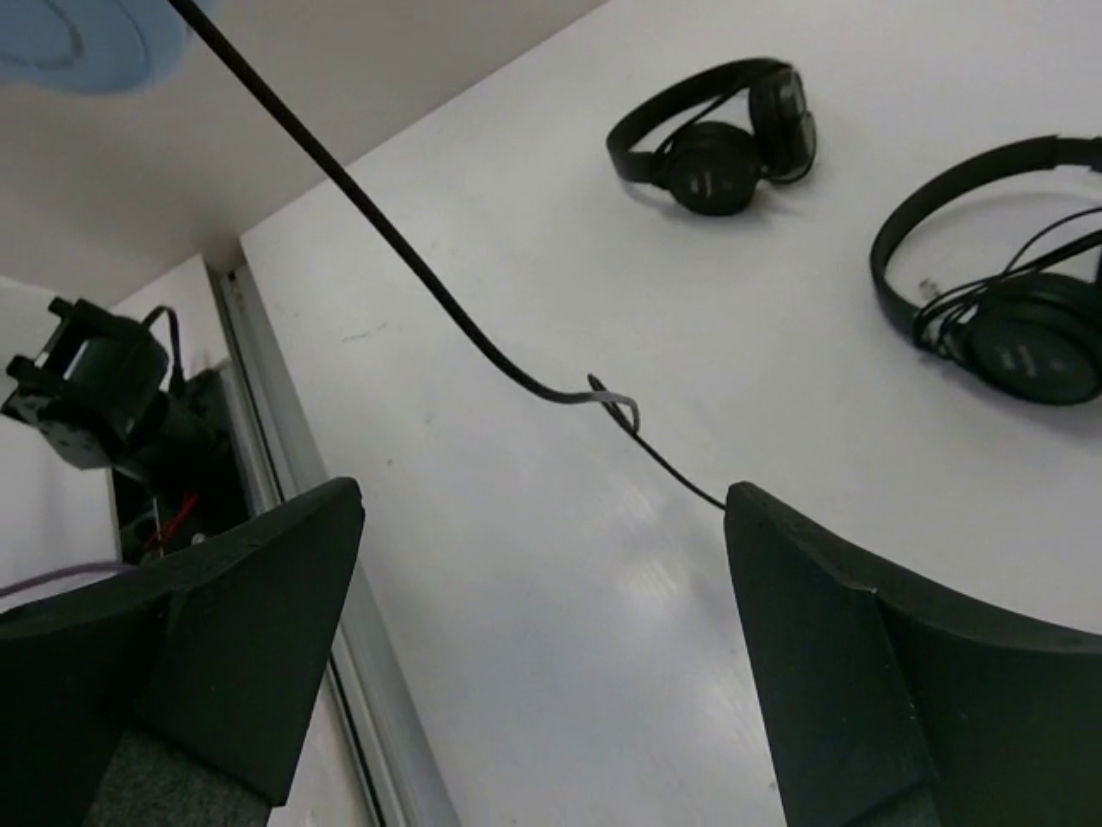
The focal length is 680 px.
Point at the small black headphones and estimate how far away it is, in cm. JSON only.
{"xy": [710, 164], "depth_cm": 46.6}
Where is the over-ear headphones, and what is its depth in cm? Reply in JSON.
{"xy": [1023, 326], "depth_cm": 31.3}
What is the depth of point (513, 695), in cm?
35.2
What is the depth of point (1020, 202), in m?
0.424
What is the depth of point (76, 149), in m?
0.608
